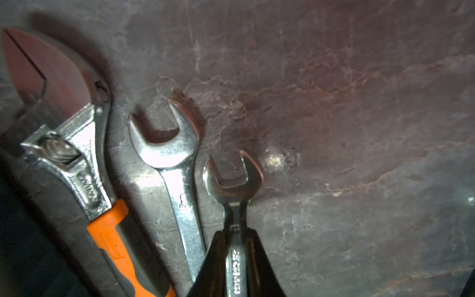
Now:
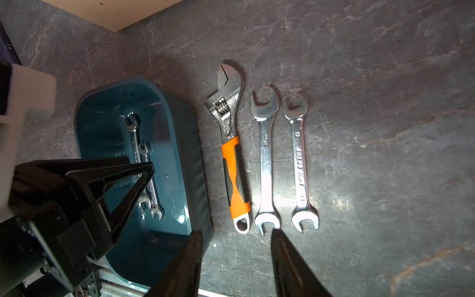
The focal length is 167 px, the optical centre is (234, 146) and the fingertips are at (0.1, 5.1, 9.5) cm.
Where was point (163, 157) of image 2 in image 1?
out of view
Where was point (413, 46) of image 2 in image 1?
[436, 34]
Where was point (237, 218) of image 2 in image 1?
out of view
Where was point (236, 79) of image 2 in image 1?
[73, 83]
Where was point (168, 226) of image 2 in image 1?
out of view
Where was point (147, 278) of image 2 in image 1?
out of view
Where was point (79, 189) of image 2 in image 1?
out of view
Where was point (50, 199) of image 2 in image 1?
out of view
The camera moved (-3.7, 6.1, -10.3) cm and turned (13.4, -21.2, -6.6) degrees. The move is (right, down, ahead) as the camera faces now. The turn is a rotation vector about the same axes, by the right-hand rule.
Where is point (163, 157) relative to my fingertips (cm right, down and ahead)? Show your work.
Match in image 1: out of view, so can't triangulate
Estimated depth ≈ 26.3 cm
Right of the camera = (x - centre x) * depth / focal length = (163 - 234) * 26.3 / 167 = -11.2 cm
Down from the camera = (y - centre y) * depth / focal length = (157 - 146) * 26.3 / 167 = 1.7 cm
Offset = (right, down, depth) - fingertips = (-11.2, 1.7, 26.3) - (0.1, 5.1, 9.5) = (-11.3, -3.4, 16.8) cm
If I closed now, would that point be between the fingertips? no
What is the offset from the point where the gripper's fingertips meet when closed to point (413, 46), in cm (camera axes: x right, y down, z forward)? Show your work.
Match in image 1: (436, 34)
Lens distortion: small
Corrected for the turn = (436, 34) rotated by (-13.4, 21.2, 6.6) degrees = (674, 57)
Parallax in x = 674 - 413 = 261 px
Pixels from centre = 674 - 234 = 440 px
Depth = (focal length * move right - pixels from centre * move ahead) / parallax = (167 * (-3.7) - 440 * (-10.3)) / 261 = (-617.9 - (-4532)) / 261 = 3914.1 / 261 = 15.0 cm
Right of the camera ≈ 16.2 cm
Down from the camera ≈ -8.4 cm
Offset = (right, down, depth) - fingertips = (16.2, -8.4, 15.0) - (0.1, 5.1, 9.5) = (16.1, -13.5, 5.5) cm
If I closed now, would that point be between the fingertips? no
